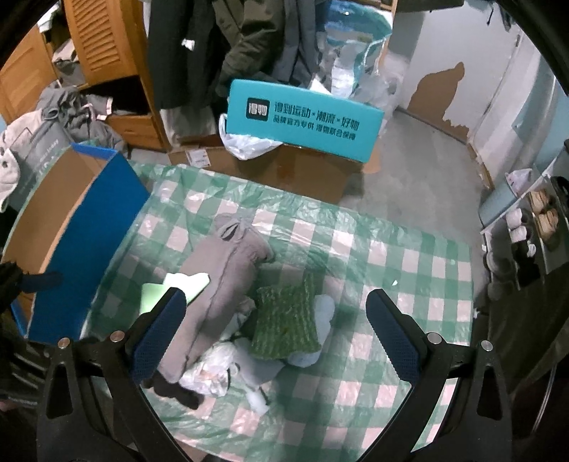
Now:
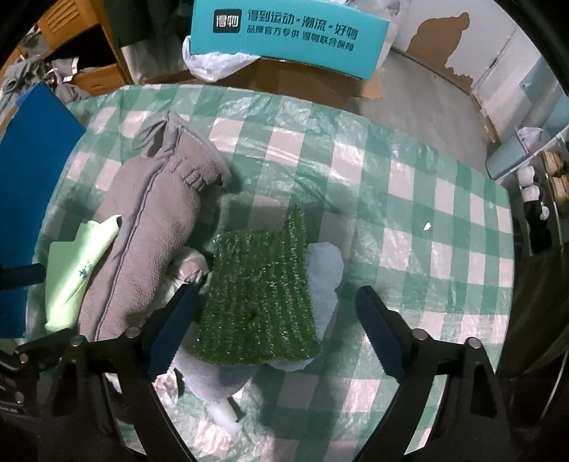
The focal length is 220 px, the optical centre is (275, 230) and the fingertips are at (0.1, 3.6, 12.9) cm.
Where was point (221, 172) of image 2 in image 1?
[267, 253]
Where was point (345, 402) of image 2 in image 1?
[337, 397]
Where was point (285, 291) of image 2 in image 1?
[302, 319]
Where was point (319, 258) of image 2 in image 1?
[321, 303]
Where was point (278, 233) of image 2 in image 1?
[298, 289]
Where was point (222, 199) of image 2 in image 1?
[263, 266]
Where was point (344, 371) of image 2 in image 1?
[336, 375]
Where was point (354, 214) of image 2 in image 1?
[344, 276]
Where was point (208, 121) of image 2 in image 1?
[252, 210]
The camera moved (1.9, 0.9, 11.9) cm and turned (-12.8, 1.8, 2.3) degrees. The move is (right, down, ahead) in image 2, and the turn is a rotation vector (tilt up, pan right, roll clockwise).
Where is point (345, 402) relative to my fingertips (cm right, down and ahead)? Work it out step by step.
Match in image 1: (337, 397)
Lens distortion: too large to triangulate
Estimated depth ~ 13.9 cm
Right of the camera ~ 6.0 cm
Down from the camera ~ 15.0 cm
Offset = (right, down, depth) - fingertips = (6.0, 15.0, 13.9) - (0.1, 3.6, 12.9) = (5.9, 11.4, 1.0) cm
Between the fingers? no
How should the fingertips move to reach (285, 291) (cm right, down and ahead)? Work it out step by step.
Match in image 1: (302, 319)
Lens distortion: too large to triangulate
Estimated depth ~ 11.7 cm
Right of the camera ~ 0.6 cm
Down from the camera ~ 3.4 cm
Offset = (right, down, depth) - fingertips = (0.6, 3.4, 11.7) - (0.1, 3.6, 12.9) = (0.5, -0.2, -1.2) cm
Between the fingers? yes
